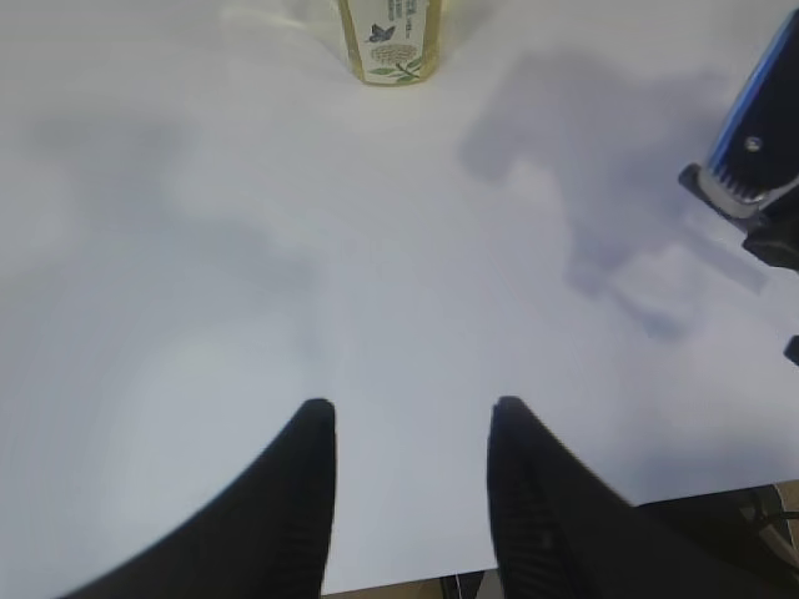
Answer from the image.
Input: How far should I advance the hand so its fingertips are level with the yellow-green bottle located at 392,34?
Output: Something like 28.5 cm.
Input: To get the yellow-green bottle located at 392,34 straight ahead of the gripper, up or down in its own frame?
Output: Move the gripper up.
